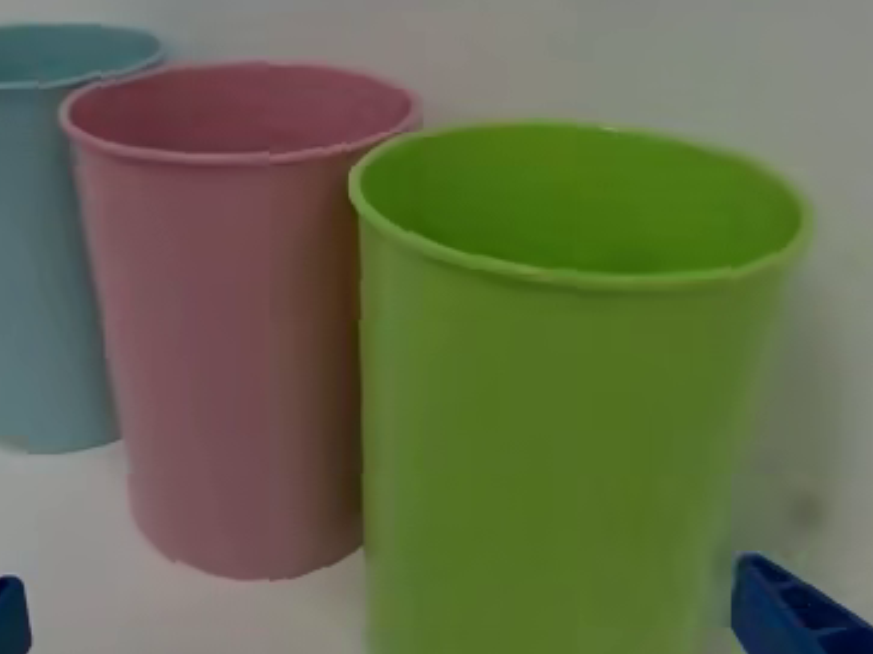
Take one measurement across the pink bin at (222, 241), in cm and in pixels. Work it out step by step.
Actual size ~ 26.5 cm
Edges: (240, 63), (240, 578)
Apparent size = 578 - 63 = 515 px
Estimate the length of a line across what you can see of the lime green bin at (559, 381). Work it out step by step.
Actual size ~ 13.5 cm
Edges: (366, 449), (739, 435)
Apparent size = sqrt((739 - 366)**2 + (449 - 435)**2) = 373 px
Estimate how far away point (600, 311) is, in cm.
27.4
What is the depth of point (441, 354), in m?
0.305
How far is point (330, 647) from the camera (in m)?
0.429
